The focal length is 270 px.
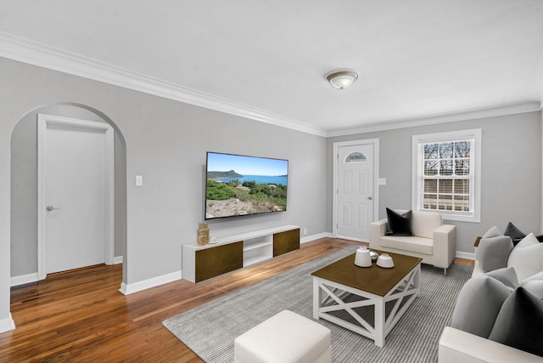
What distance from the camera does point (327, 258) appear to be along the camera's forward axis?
436cm

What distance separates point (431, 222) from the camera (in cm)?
416

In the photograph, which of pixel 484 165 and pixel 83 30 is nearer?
pixel 83 30

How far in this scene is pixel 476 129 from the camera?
436cm

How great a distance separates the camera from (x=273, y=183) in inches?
185

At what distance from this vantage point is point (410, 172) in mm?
5012

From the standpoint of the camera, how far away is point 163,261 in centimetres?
331

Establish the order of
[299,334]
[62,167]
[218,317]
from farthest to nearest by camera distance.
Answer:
[62,167], [218,317], [299,334]

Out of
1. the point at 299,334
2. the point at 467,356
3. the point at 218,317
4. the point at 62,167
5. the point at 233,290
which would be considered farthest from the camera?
the point at 62,167

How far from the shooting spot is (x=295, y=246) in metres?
4.86

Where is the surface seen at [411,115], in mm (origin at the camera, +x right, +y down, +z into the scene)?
(2403, -1140, 4633)

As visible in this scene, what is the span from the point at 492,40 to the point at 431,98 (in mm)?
1554

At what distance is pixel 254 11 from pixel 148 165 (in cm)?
211

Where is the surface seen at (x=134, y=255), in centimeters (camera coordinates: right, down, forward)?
(-155, 84, 305)

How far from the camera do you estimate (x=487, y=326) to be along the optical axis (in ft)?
4.45

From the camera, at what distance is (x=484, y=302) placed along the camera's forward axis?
1.36 m

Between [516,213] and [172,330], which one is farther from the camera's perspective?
[516,213]

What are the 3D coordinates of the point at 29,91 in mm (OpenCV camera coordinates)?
(-2151, -798, 2389)

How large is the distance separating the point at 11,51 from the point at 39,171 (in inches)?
64.6

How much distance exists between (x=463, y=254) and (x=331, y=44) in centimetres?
418

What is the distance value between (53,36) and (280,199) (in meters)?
3.61

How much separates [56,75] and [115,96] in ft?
1.68

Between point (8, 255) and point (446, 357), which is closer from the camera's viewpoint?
point (446, 357)
